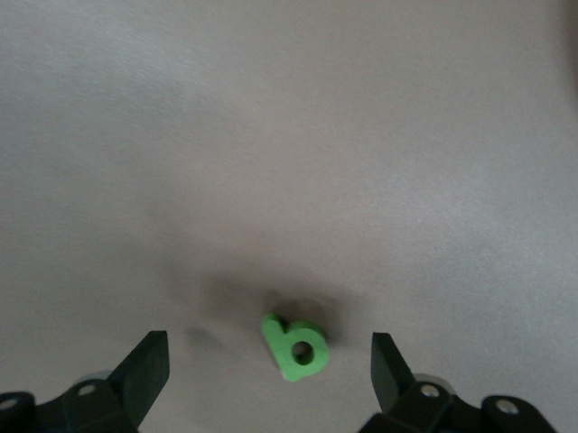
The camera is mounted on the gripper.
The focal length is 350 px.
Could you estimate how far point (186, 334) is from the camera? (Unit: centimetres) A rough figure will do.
It's roughly 16 centimeters from the lens.
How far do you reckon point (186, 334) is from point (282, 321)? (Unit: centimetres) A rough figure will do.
Around 4 centimeters, point to point.
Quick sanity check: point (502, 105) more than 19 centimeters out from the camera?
Nope
